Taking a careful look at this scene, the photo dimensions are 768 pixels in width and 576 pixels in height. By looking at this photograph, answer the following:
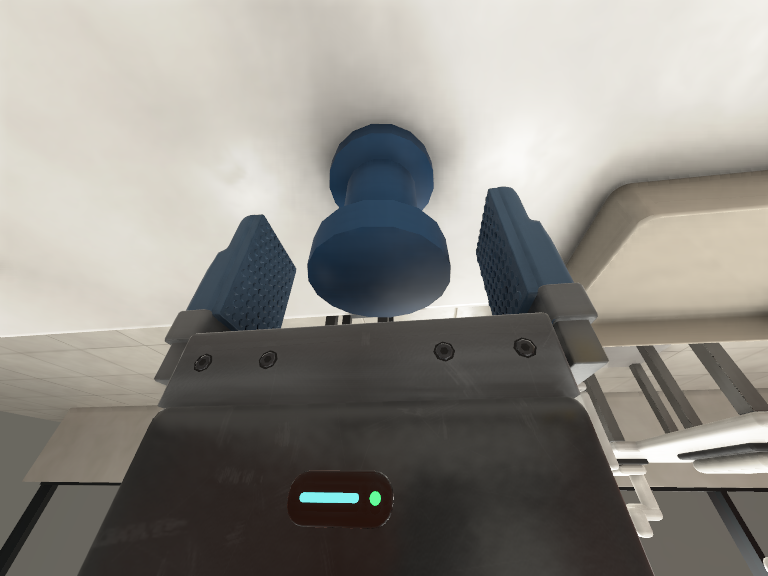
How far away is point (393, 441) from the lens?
2.07 inches

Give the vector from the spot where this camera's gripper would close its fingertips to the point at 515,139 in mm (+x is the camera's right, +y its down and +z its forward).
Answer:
(68, -48, 6)

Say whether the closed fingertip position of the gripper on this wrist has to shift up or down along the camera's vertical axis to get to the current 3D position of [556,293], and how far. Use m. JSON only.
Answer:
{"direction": "down", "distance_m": 0.027}

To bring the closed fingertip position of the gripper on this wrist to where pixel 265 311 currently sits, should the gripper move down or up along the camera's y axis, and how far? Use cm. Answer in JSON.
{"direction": "down", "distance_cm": 3.5}

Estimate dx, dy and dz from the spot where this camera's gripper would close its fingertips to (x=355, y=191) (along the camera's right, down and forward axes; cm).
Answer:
(-0.9, -1.7, -0.9)

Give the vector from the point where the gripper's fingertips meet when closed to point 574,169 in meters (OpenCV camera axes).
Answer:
(0.106, -0.039, 0.018)

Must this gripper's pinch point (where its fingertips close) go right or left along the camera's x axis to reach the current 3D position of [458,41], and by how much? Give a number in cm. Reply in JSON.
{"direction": "right", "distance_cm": 3.2}

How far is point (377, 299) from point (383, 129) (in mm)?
80

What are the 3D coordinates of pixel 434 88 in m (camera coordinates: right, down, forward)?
(0.022, -0.087, 0.118)

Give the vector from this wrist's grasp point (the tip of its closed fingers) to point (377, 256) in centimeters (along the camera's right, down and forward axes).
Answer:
(0.1, 1.5, -3.6)

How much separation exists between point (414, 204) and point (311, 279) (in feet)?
0.186

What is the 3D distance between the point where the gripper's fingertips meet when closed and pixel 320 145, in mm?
56

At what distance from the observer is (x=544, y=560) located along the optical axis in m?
0.040

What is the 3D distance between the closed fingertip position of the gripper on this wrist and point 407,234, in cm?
4.4

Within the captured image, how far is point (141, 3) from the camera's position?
0.098 m

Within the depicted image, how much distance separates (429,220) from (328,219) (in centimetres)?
3.6

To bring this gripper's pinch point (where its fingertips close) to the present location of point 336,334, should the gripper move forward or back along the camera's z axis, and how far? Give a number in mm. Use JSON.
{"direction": "back", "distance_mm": 60}

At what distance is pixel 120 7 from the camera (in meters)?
0.099

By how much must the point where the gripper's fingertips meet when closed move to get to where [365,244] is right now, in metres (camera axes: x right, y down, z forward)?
(-0.003, 0.011, -0.039)

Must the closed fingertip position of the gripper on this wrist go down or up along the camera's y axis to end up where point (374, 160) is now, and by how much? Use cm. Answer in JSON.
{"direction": "up", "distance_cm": 3.5}
